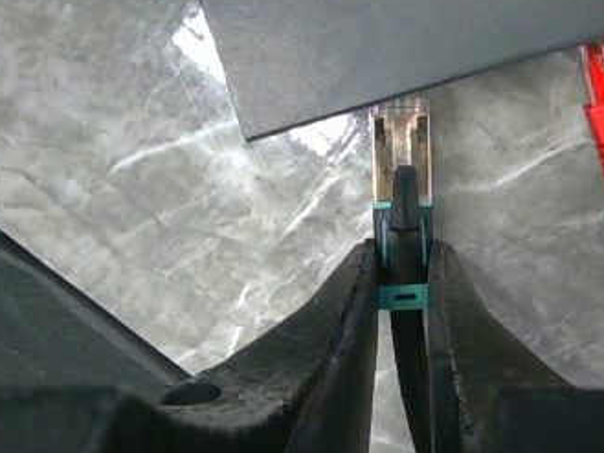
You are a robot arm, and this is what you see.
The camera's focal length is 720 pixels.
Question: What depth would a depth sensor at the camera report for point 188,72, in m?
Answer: 0.165

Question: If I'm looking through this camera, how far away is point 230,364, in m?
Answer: 0.092

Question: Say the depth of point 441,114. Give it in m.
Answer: 0.152

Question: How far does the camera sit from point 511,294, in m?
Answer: 0.158

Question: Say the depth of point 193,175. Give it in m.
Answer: 0.171

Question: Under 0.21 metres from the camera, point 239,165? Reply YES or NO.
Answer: YES

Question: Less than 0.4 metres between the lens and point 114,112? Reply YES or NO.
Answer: YES

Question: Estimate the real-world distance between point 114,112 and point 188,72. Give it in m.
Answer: 0.020

